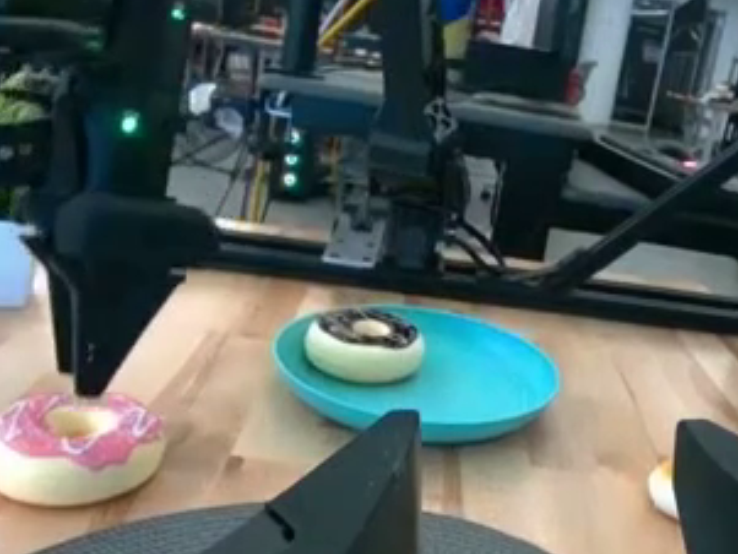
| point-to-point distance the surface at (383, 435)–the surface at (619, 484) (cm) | 39 |
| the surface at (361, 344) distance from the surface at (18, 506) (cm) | 21 |
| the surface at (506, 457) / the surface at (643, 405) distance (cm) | 13 |
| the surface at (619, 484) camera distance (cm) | 44 |
